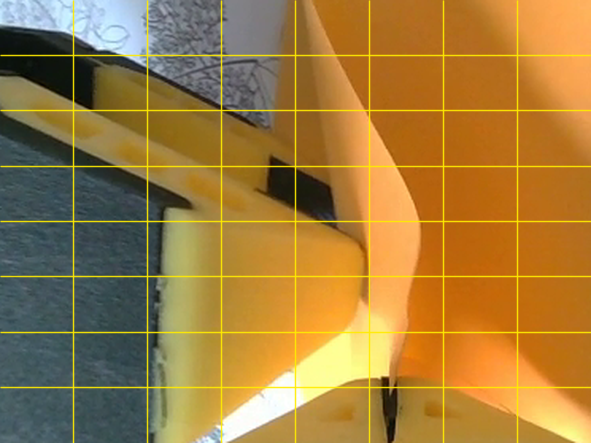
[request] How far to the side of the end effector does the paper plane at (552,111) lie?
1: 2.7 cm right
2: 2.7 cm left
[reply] 1
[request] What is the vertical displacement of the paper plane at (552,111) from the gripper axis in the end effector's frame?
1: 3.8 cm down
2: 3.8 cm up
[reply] 2
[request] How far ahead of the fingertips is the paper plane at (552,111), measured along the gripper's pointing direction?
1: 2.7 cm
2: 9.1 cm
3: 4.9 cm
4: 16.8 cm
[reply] 1
